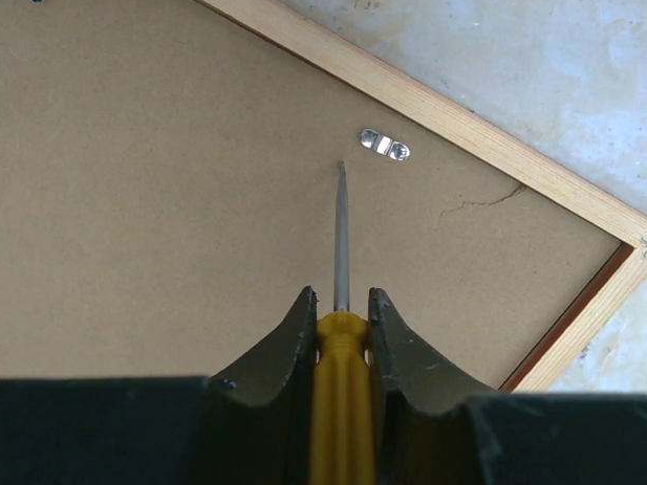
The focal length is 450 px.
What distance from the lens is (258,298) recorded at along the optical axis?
242mm

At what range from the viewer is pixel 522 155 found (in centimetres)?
18.9

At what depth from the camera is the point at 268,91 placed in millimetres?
203

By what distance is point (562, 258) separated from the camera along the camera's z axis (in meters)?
0.21

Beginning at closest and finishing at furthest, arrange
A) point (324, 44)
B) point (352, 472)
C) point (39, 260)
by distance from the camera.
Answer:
point (352, 472)
point (324, 44)
point (39, 260)

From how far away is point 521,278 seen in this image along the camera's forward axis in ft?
0.72

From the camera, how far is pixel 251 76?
0.664ft

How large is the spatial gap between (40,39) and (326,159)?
5.53 inches

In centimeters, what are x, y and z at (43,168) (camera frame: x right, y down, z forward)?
(-14.0, -3.7, 23.2)

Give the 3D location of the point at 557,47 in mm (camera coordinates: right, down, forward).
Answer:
(100, -84, 188)

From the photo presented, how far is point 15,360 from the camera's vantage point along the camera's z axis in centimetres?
28.1

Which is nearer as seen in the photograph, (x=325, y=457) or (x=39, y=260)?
(x=325, y=457)

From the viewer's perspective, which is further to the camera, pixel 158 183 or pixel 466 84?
pixel 158 183

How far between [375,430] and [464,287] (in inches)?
6.01

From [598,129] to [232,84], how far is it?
166mm

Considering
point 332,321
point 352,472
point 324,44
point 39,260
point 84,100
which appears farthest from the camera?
point 39,260

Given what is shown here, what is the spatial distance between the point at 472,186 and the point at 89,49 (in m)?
0.18

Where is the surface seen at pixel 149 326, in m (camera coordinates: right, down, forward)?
(-0.097, 0.047, 0.258)

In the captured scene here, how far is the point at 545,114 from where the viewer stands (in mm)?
198

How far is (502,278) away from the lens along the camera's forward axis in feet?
0.72

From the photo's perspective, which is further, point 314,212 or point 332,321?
point 314,212

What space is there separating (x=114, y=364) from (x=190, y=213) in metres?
0.11

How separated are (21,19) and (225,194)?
0.12 metres
